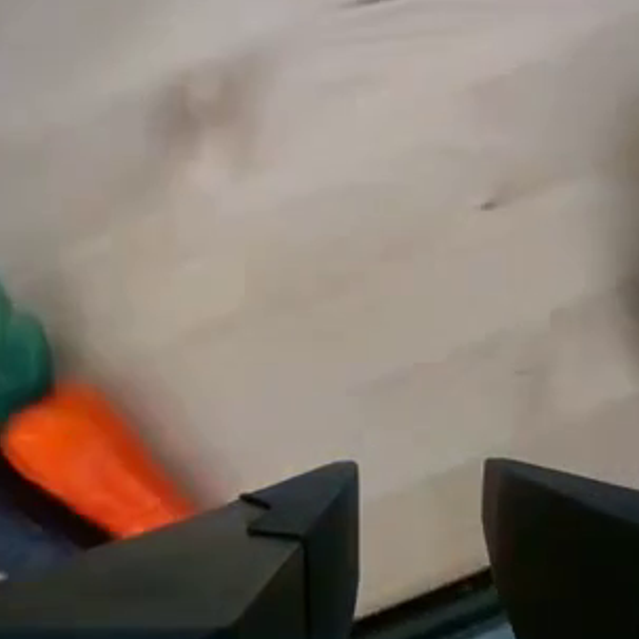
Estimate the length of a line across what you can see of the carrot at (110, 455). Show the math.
True size ≈ 3.7 cm
Endpoints: (63, 503), (137, 429)
Size in the image = √((137 - 63)² + (503 - 429)²) = 105 px
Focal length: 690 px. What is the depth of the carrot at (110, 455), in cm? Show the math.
Distance from the camera = focal length · true size / size in the image = 690 · 3.7 / 105 = 24.3 cm
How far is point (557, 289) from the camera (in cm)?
27.0
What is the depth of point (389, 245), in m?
0.265
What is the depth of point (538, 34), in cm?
25.4
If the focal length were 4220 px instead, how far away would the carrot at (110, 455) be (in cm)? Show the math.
Distance from the camera = focal length · true size / size in the image = 4220 · 3.7 / 105 = 148.7 cm
